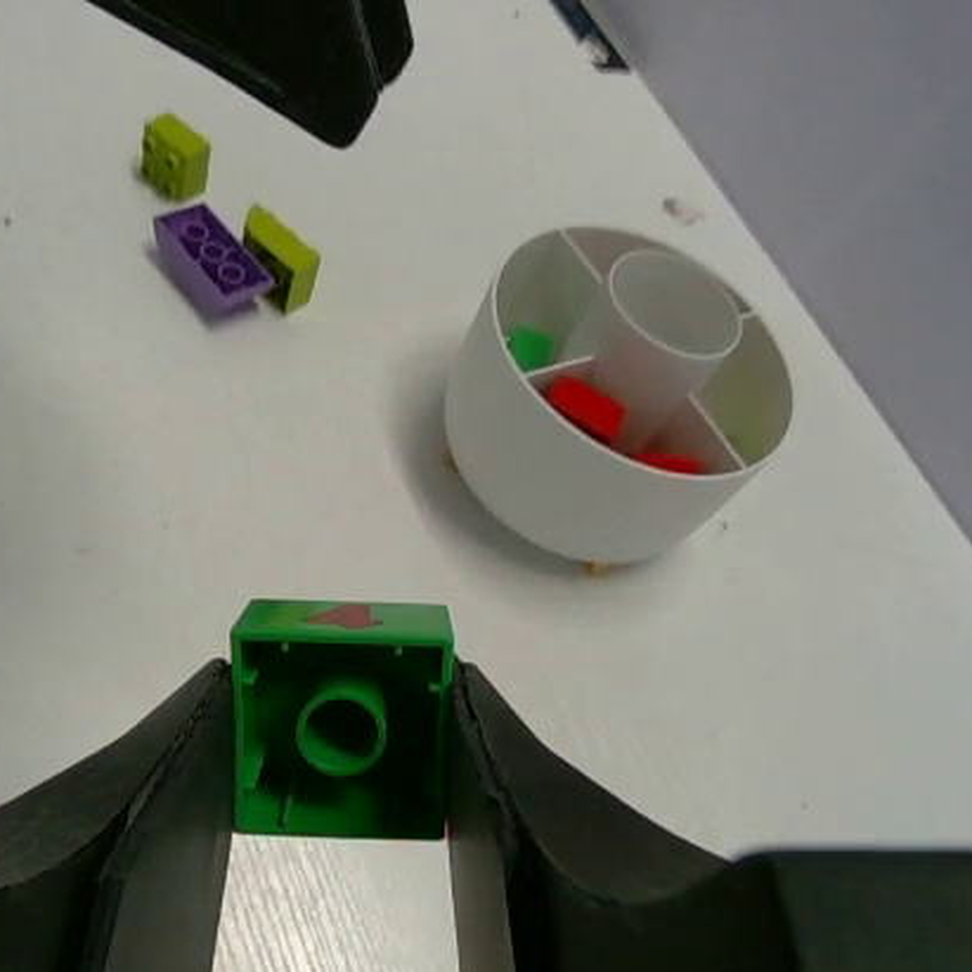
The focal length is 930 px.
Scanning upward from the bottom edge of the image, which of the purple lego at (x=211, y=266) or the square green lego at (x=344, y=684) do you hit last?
the purple lego
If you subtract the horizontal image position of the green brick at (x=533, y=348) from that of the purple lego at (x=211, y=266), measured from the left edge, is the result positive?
no
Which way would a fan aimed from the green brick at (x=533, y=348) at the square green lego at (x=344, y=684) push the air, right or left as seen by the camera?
left
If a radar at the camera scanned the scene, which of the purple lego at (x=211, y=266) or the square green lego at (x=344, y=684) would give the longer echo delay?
the purple lego
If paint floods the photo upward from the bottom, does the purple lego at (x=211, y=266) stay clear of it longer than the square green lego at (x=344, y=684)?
yes
